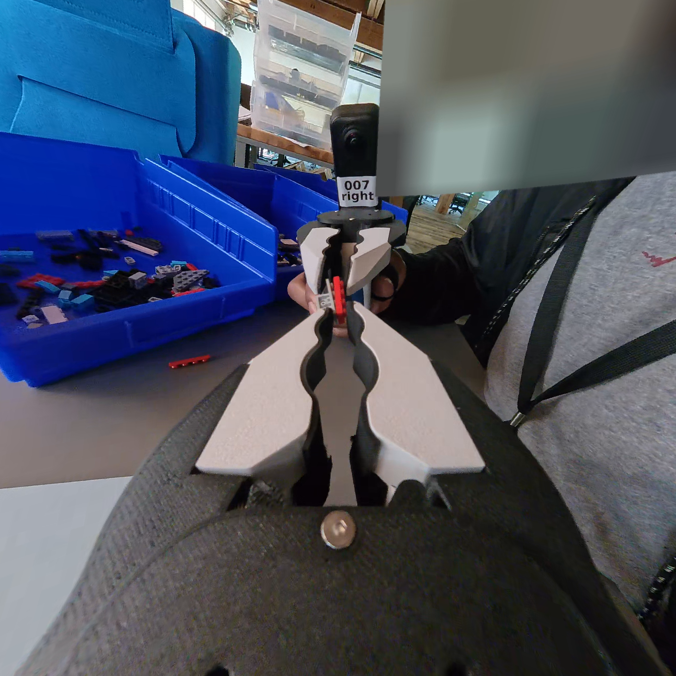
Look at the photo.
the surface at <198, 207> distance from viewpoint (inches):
13
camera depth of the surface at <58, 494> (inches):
6
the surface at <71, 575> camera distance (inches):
5
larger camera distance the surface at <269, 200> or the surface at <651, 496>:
surface at <269, 200>
